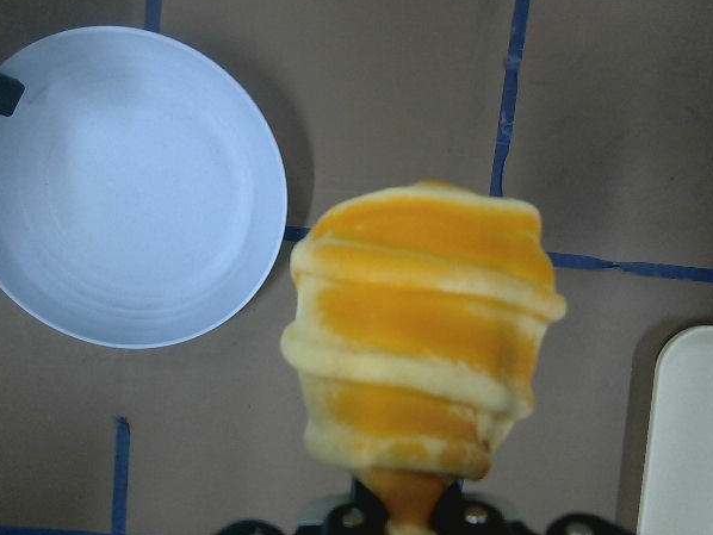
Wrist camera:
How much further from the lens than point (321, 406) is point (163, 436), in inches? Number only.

10.7

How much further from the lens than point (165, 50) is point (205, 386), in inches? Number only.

2.1

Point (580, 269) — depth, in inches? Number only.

15.7

